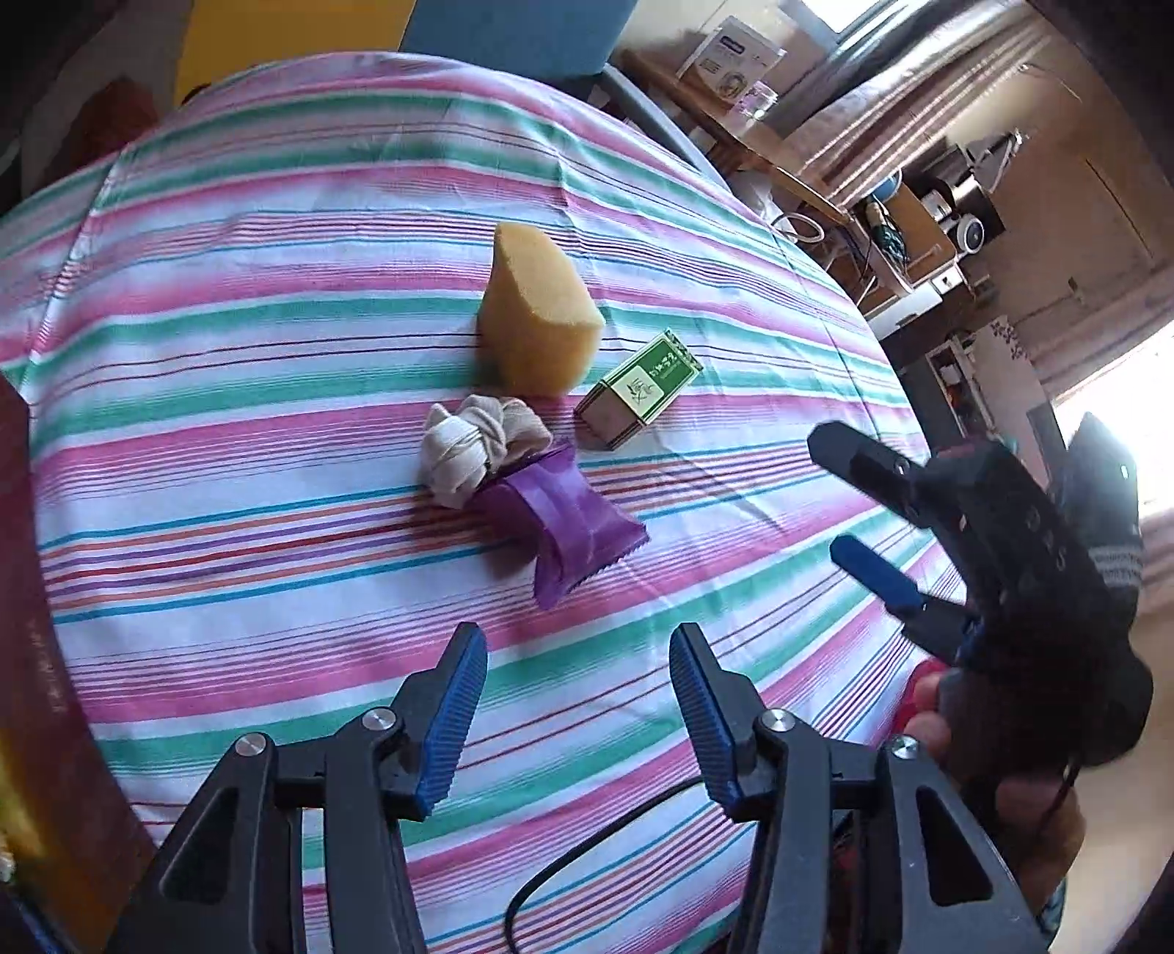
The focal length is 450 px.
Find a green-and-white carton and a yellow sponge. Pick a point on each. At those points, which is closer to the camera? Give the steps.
Green-and-white carton: at (638, 389), depth ≈ 20.8 cm
Yellow sponge: at (536, 323), depth ≈ 16.5 cm
Depths: 16.5 < 20.8
Closer: yellow sponge
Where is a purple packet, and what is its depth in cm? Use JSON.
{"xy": [565, 521], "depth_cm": 16.2}
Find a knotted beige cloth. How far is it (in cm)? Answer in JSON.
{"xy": [477, 448], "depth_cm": 16.4}
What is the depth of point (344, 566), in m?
0.150
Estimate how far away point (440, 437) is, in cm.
15.6
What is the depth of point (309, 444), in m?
0.156
